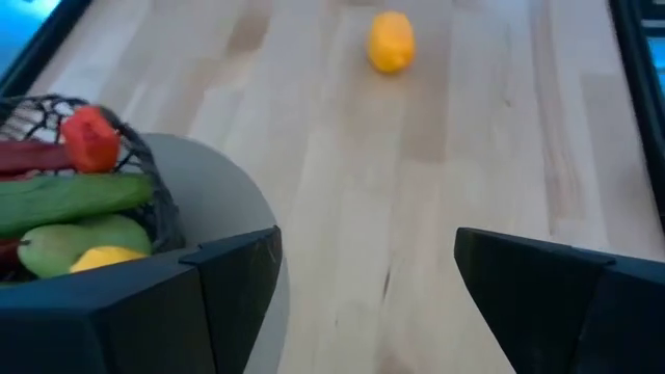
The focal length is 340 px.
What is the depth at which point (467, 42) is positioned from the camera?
1.346 ft

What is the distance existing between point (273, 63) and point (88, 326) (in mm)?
420

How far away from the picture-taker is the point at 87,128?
0.23 m

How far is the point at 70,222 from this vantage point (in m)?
0.24

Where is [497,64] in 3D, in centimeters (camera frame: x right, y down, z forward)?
(18.9, -14.6, 39.0)

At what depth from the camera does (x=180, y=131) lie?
15.02 inches

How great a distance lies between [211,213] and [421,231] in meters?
0.20

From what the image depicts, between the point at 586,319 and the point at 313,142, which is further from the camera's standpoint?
the point at 313,142

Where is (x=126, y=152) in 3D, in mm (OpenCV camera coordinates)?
(-170, -31, 272)

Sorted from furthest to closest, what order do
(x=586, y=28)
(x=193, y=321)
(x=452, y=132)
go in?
(x=586, y=28)
(x=452, y=132)
(x=193, y=321)

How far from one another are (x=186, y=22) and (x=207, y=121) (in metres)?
0.19

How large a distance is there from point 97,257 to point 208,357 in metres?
0.20

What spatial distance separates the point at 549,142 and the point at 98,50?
570mm

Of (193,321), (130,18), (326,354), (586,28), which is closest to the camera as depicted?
(193,321)

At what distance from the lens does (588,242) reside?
0.955 ft

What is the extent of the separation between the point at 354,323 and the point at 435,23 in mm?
376

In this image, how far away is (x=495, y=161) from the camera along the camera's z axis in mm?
333

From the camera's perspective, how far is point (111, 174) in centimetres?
25.8

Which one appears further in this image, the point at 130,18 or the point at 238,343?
the point at 130,18

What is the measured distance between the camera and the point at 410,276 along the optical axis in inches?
11.41

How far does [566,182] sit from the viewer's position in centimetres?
31.8

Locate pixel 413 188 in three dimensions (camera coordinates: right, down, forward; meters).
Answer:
(0.075, -0.001, 0.327)

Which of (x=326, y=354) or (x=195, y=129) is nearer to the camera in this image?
(x=326, y=354)
